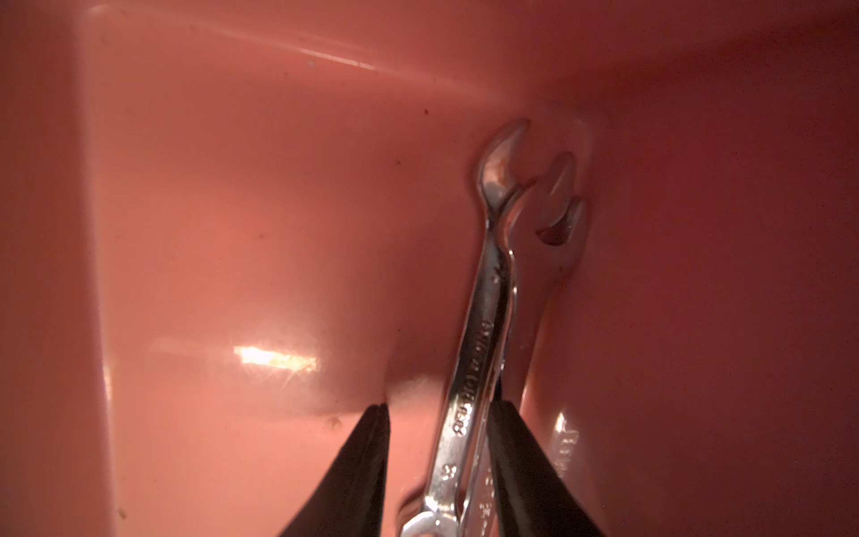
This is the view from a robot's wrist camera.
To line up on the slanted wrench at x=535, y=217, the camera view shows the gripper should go up.
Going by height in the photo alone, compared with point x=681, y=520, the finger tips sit higher.
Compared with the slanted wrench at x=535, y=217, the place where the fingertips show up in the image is lower.
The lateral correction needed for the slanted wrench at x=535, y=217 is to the right.
